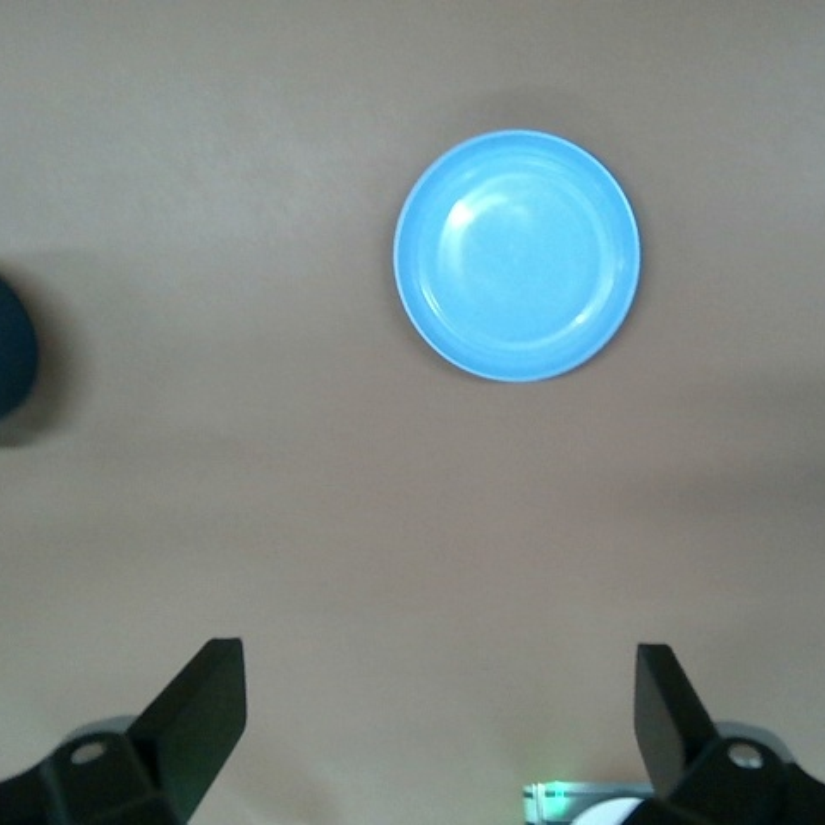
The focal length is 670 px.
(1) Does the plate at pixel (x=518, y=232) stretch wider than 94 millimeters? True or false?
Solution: True.
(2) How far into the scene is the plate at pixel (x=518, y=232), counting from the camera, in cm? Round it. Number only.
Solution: 55
